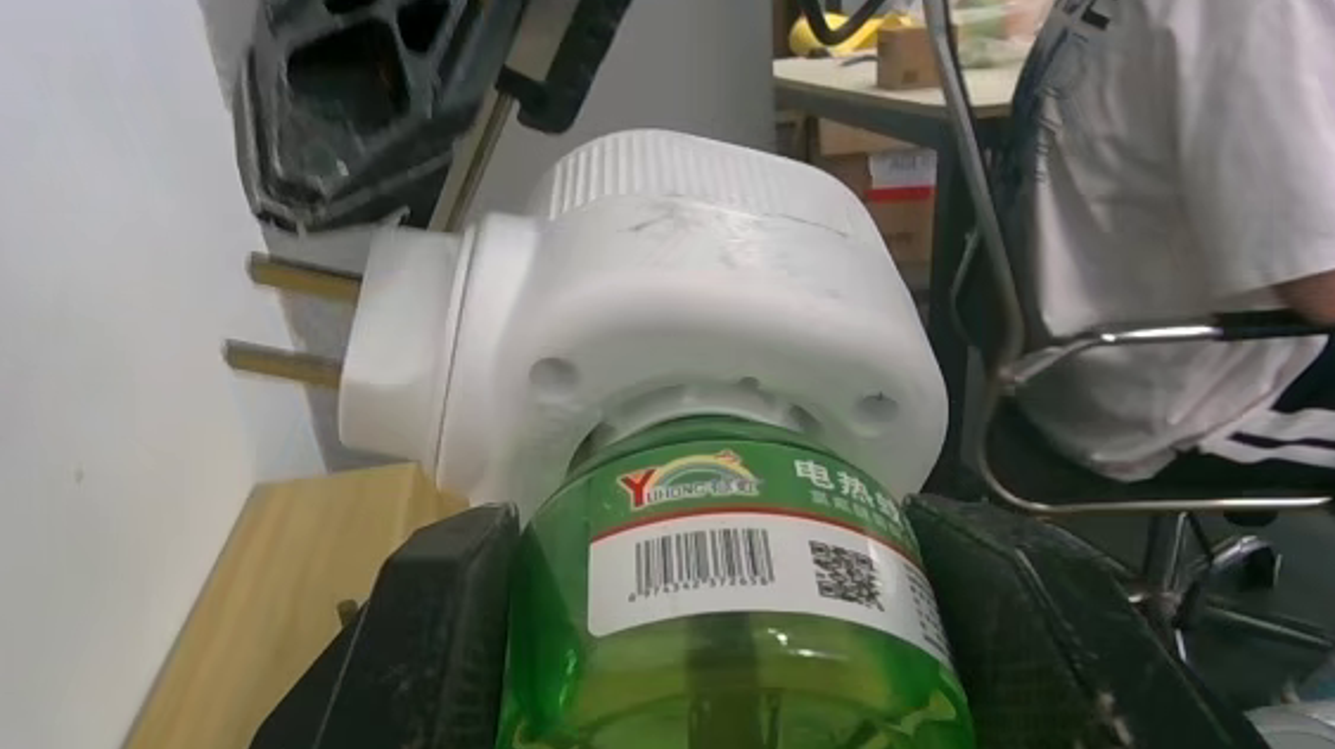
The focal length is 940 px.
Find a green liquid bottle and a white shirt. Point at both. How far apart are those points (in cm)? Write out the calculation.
Green liquid bottle: pixel (738, 707), depth ≈ 7.0 cm
White shirt: pixel (1201, 157), depth ≈ 79.8 cm
Gap across the image ≈ 56.5 cm
Depth gap = 79.8 - 7.0 = 72.8 cm
Total distance = sqrt(gap across the image^2 + depth gap^2) = sqrt(56.5^2 + 72.8^2) = 92.2 cm
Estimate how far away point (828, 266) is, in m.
0.106
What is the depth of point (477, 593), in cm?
7.5
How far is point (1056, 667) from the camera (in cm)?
6.5
